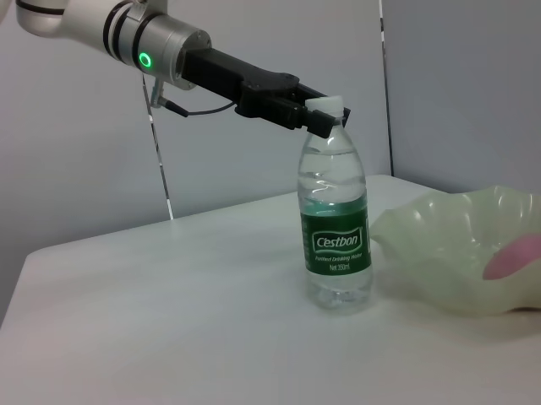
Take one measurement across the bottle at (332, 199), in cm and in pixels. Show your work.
Real span: about 18.4 cm
Opposite edges: (324, 97), (341, 311)
Span in pixels = sqrt((341 - 324)^2 + (311 - 97)^2) = 215 px
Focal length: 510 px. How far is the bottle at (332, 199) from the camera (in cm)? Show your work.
Depth = focal length * real span / span in pixels = 510 * 18.4 / 215 = 43.6 cm
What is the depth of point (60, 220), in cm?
79.8
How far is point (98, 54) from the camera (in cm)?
75.7
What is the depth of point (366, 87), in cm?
88.9
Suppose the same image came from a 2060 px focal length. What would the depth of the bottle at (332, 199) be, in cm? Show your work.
Depth = focal length * real span / span in pixels = 2060 * 18.4 / 215 = 176.3 cm
